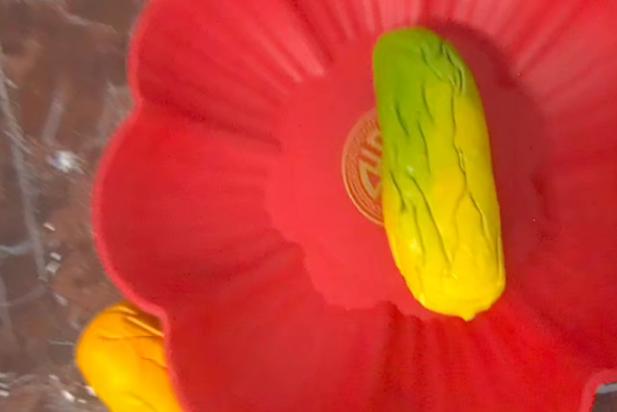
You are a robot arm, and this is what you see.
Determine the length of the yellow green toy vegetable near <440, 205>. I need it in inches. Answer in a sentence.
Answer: Lengthwise, the yellow green toy vegetable near <440, 205> comes in at around 4.5 in.
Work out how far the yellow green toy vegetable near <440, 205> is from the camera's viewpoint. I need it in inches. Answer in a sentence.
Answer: The distance between the lens and the yellow green toy vegetable near <440, 205> is 9.1 in.
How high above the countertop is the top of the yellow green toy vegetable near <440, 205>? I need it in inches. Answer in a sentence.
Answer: Measured up from the countertop, the highest point of the yellow green toy vegetable near <440, 205> is at 1.9 in.
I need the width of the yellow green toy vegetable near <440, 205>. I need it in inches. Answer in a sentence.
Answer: Width-wise, the yellow green toy vegetable near <440, 205> comes in at 1.7 in.
